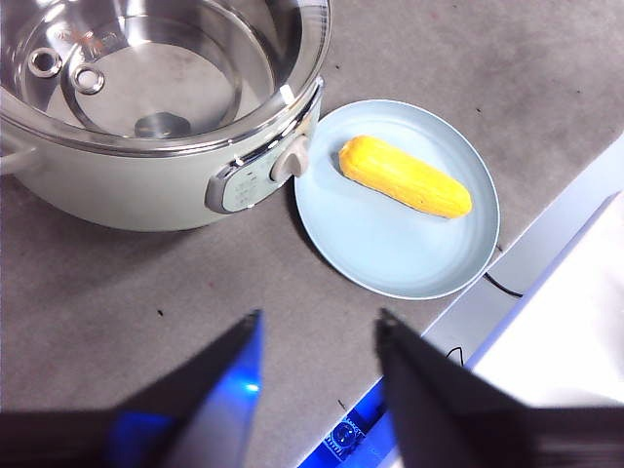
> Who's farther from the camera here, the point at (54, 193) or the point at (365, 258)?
The point at (365, 258)
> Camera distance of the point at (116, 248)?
35.0 centimetres
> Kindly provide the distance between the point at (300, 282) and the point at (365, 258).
6.1 centimetres
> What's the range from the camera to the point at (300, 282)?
37.6 centimetres
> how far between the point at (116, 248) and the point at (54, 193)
7.1 centimetres
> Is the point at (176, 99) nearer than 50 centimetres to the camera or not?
Yes
